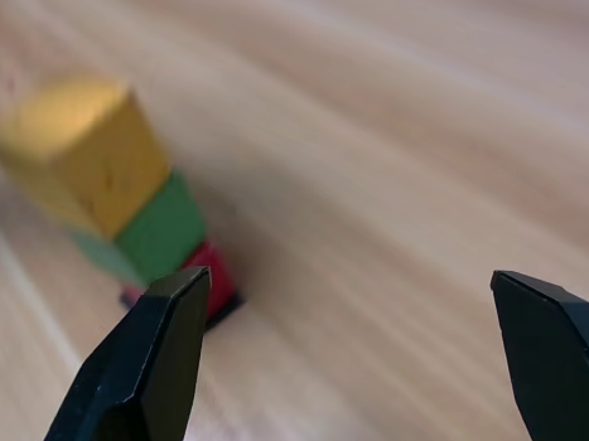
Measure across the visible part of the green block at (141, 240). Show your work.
True size ~ 4.9 cm
Edge pixels: (98, 265), (197, 209)
Size in the image = sqrt((197 - 98)**2 + (265 - 209)**2) = 114 px
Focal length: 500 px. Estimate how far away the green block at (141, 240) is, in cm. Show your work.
Depth = focal length * true size / size in the image = 500 * 4.9 / 114 = 21.5 cm
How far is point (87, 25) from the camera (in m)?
0.471
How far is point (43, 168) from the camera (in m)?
0.156
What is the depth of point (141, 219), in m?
0.189
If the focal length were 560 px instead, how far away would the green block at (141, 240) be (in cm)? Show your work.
Depth = focal length * true size / size in the image = 560 * 4.9 / 114 = 24.1 cm
